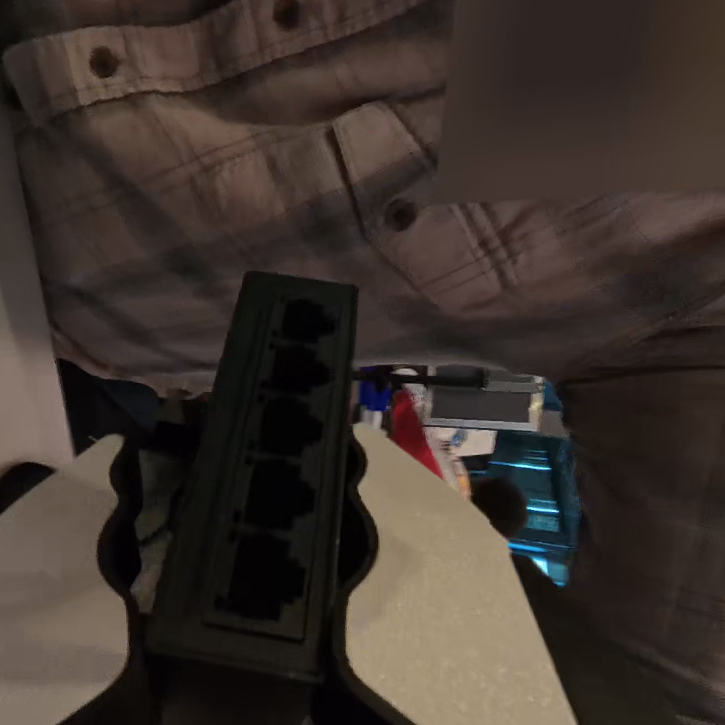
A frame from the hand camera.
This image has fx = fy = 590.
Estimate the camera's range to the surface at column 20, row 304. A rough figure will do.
33 centimeters
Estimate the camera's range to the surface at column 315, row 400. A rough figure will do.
10 centimeters
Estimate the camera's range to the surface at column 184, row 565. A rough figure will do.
7 centimeters
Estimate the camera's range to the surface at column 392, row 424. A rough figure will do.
206 centimeters
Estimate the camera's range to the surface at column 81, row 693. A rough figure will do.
6 centimeters
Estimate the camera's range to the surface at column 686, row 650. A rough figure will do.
31 centimeters
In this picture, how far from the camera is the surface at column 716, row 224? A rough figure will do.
31 centimeters
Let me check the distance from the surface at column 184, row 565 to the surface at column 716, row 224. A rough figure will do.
30 centimeters
